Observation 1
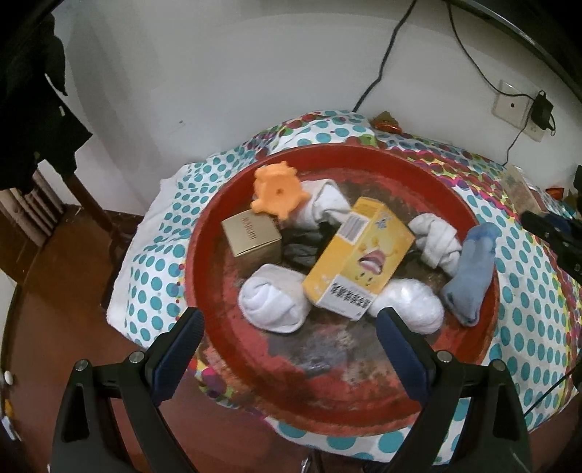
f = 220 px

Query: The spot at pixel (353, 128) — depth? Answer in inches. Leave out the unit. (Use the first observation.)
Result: 13.2
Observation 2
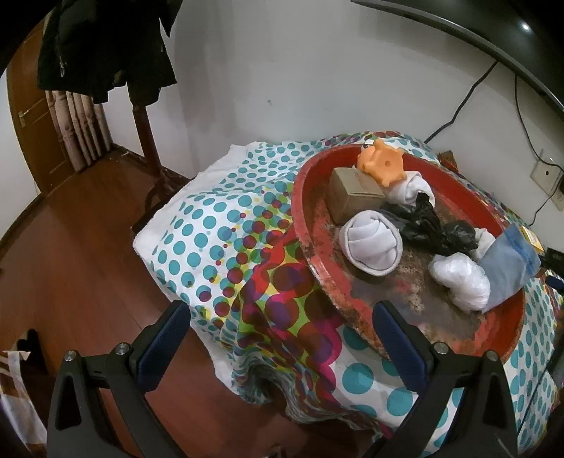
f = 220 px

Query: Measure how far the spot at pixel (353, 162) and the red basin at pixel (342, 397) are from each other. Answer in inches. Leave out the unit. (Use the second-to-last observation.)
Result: 11.4
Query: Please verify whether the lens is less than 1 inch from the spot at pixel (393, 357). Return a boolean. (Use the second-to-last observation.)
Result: false
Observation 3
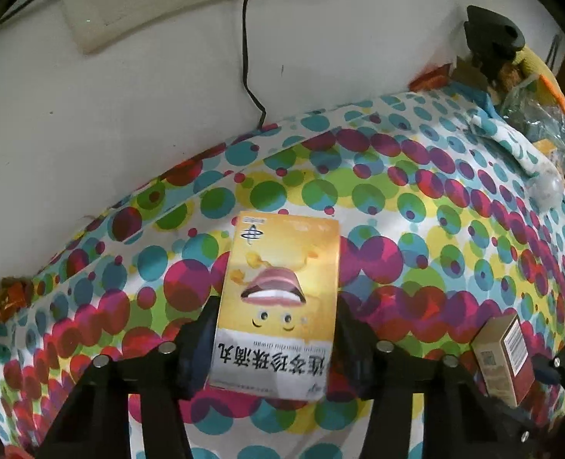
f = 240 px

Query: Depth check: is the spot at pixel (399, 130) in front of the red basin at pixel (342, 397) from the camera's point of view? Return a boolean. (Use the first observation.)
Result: false
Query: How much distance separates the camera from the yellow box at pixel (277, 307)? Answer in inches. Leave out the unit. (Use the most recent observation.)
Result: 3.9
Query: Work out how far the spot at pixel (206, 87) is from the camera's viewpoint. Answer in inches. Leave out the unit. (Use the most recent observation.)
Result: 5.1
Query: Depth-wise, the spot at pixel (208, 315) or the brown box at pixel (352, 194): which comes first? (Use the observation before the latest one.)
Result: brown box at pixel (352, 194)
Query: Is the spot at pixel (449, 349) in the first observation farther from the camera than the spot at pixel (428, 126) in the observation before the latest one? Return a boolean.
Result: false
